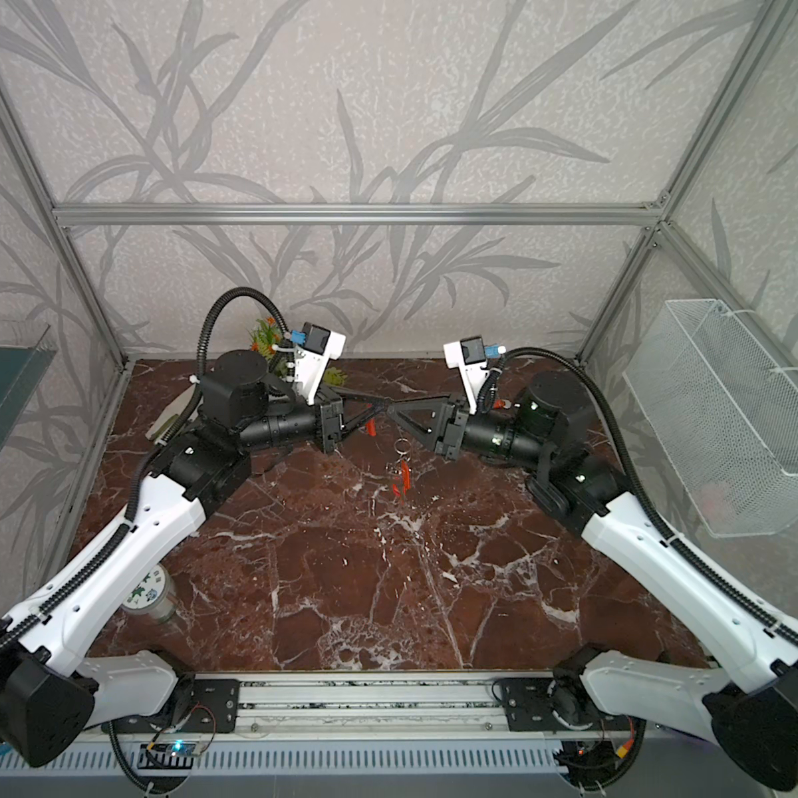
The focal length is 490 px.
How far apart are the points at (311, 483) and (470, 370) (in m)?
0.511
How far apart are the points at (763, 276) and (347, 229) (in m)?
0.717
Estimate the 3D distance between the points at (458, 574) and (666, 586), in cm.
45.8
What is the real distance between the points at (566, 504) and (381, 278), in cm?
72.5
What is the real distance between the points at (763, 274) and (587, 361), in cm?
50.0
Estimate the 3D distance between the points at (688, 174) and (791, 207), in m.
0.217
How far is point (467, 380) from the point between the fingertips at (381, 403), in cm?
11.2
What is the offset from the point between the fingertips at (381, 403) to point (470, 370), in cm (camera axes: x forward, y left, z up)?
-3.5, -10.5, 4.1
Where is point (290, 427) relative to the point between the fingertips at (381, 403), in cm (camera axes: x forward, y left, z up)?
-6.1, 11.2, -2.8
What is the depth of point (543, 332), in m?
1.240
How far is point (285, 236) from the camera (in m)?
1.033
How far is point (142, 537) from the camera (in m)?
0.458
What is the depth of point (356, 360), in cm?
124.9
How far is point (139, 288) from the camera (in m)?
1.124
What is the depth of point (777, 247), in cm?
75.5
